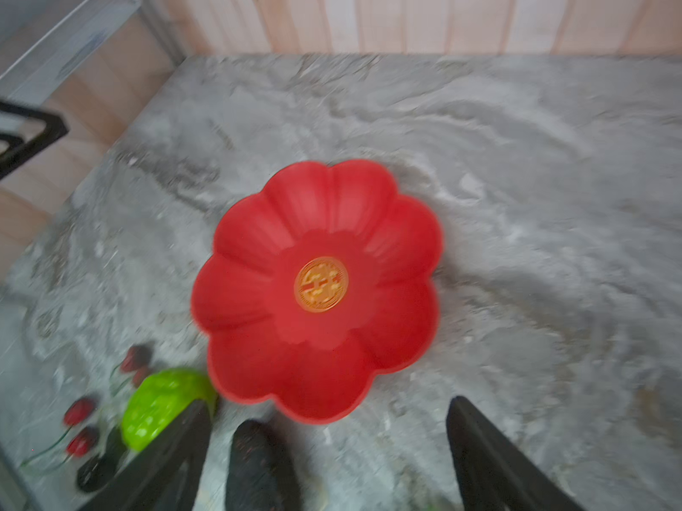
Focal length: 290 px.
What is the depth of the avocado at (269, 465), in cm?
25.0
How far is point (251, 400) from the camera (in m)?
0.237
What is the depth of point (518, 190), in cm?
30.5
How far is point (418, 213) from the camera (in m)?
0.274
